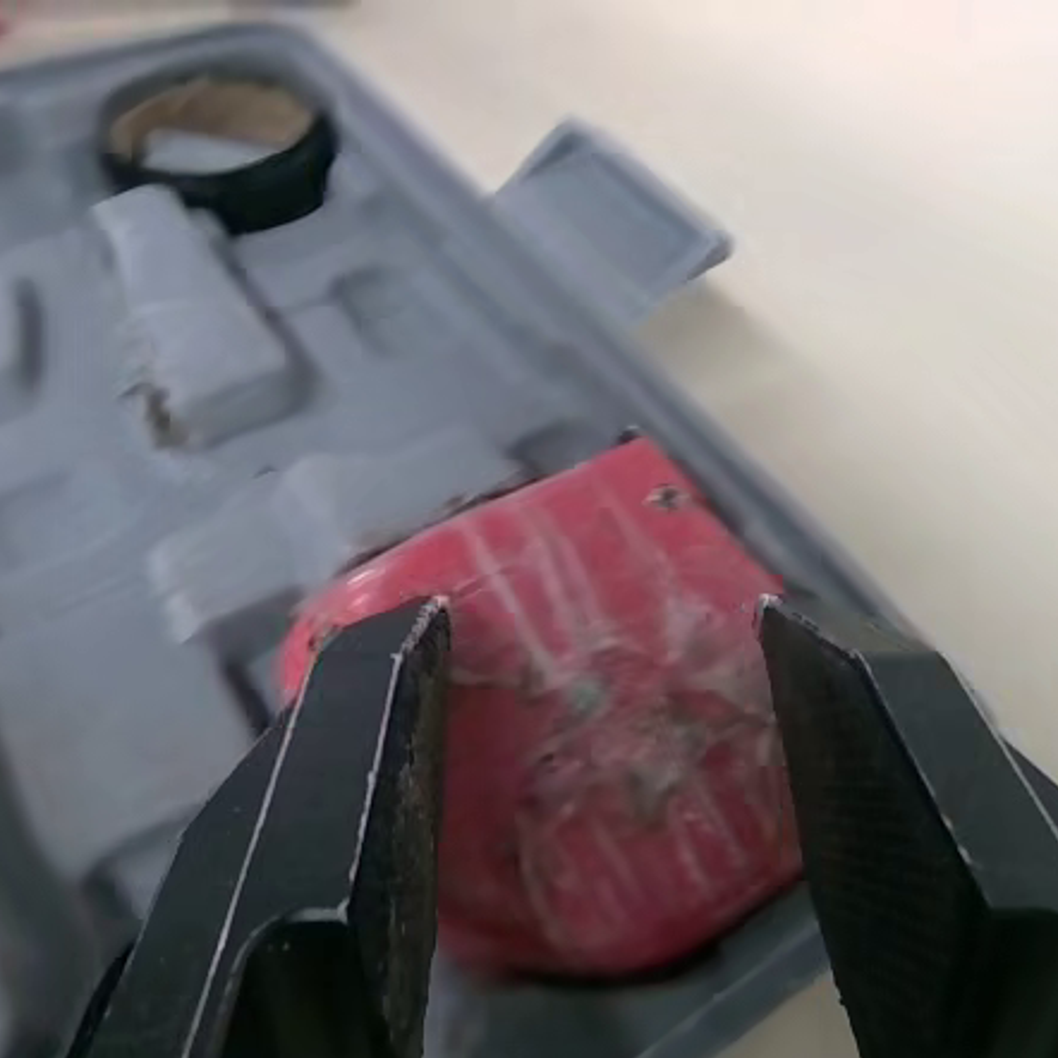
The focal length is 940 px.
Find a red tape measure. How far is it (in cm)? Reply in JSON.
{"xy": [587, 721], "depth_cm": 9.8}
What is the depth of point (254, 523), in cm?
13.2
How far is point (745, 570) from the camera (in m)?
0.113
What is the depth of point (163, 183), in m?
0.171
